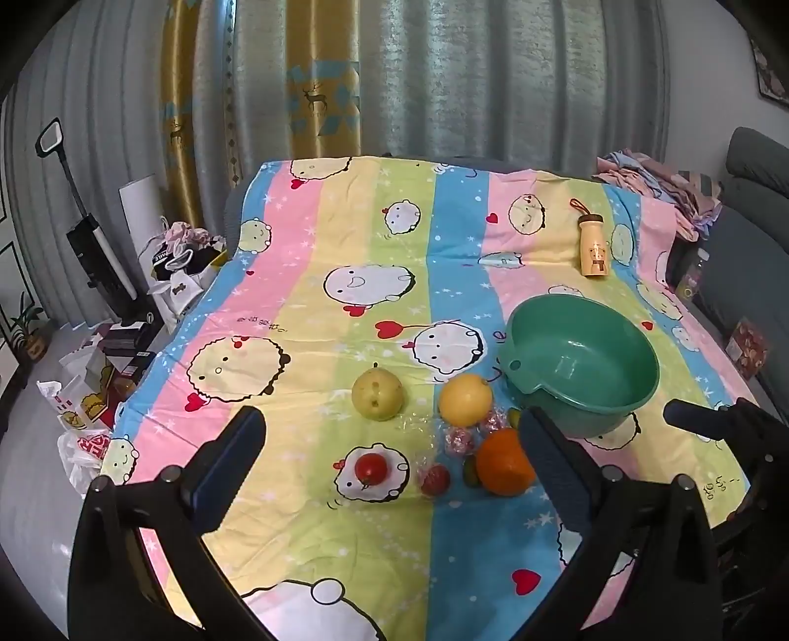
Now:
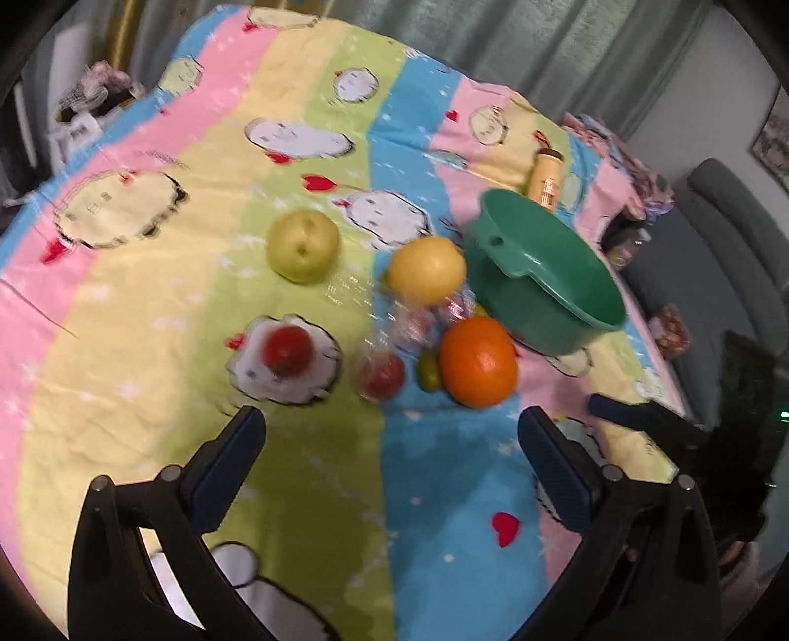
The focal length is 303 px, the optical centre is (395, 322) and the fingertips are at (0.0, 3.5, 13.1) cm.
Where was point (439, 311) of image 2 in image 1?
[480, 426]
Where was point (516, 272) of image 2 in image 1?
[531, 389]
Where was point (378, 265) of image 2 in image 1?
[437, 396]
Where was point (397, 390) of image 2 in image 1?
[443, 488]
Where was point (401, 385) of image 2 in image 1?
[446, 485]
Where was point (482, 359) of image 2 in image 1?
[504, 462]
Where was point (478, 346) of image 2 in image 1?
[501, 453]
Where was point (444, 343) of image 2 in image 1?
[480, 451]
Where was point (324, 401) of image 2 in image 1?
[395, 498]
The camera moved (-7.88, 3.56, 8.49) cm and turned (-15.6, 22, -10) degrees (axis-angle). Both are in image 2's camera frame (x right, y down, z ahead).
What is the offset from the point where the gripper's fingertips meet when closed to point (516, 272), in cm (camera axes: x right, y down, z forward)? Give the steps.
In image 1: (531, 389)
Lens distortion: small
With the camera's turn undone = (531, 389) rotated by (15.6, -22, 10) degrees = (400, 313)
Shift in x = 400 - 516 = -116 px
Pixels from centre = 400 - 395 = 5 px
Depth = (focal length * move right - pixels from centre * move ahead) / shift = (303 * (-7.88) - 5 * 8.49) / (-116) = (-2387.64 - 42.45) / (-116) = -2430.09 / (-116) = 20.9 cm
Right of the camera ~ 8.9 cm
Down from the camera ~ -3.7 cm
Offset = (right, down, depth) - fingertips = (8.9, -3.7, 20.9) - (0.0, 3.5, 13.1) = (8.9, -7.2, 7.8) cm
Between the fingers? no
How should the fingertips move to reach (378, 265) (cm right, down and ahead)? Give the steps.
In image 1: (437, 396)
Lens distortion: small
With the camera's turn undone = (437, 396) rotated by (15.6, -22, 10) degrees = (313, 308)
Shift in x = 313 - 378 = -65 px
Pixels from centre = 313 - 395 = -82 px
Depth = (focal length * move right - pixels from centre * move ahead) / shift = (303 * (-7.88) - (-82) * 8.49) / (-65) = (-2387.64 - (-696.18)) / (-65) = -1691.46 / (-65) = 26.0 cm
Right of the camera = (x - centre x) * depth / focal length = (378 - 395) * 26.0 / 303 = -1.5 cm
Down from the camera = (y - centre y) * depth / focal length = (265 - 322) * 26.0 / 303 = -4.9 cm
Offset = (right, down, depth) - fingertips = (-1.5, -4.9, 26.0) - (0.0, 3.5, 13.1) = (-1.5, -8.4, 12.9) cm
Between the fingers? no
